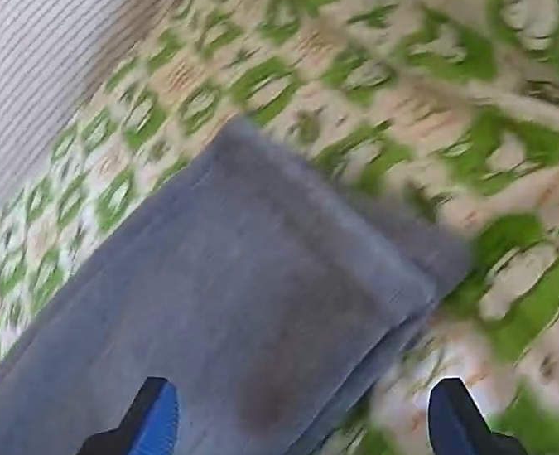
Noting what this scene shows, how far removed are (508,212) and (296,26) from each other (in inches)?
6.89

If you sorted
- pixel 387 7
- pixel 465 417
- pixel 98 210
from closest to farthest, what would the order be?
pixel 465 417
pixel 387 7
pixel 98 210

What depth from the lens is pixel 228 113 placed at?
27.1 centimetres

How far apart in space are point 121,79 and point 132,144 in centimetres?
9.3

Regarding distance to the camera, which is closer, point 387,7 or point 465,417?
point 465,417

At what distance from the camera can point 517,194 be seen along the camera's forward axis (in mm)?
142

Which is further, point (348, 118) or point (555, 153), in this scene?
point (348, 118)

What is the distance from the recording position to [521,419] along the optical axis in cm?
11.3

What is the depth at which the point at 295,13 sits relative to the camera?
0.269 m

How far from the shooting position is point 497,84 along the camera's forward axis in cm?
16.2

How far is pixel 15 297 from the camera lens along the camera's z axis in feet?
1.130

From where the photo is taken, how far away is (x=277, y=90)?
252 mm

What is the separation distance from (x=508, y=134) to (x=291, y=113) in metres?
0.108

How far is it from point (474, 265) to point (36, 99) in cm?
46.0

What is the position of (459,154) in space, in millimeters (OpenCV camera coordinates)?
(60, -25, 164)

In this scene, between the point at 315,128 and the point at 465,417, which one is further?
the point at 315,128

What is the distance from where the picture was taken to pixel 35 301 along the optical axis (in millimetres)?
323

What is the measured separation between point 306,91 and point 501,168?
0.370 ft

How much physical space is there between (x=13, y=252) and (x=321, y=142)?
291 millimetres

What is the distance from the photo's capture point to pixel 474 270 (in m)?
0.143

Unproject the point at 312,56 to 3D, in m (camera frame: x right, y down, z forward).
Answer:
(0.016, -0.086, 0.247)

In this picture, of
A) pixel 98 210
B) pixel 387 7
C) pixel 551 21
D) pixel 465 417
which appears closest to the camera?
pixel 465 417

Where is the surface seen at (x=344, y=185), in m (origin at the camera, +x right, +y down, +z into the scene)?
(0.024, -0.016, 0.188)
